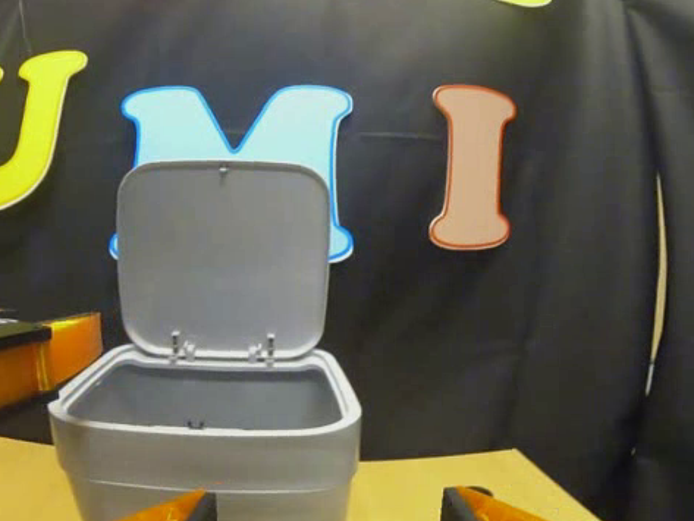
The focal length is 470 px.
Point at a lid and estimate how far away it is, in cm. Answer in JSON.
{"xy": [223, 220], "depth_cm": 39.8}
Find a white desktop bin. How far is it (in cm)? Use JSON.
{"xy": [210, 407], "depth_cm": 45.2}
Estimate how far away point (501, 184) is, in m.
0.700
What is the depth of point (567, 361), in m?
0.759
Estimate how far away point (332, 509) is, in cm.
26.0
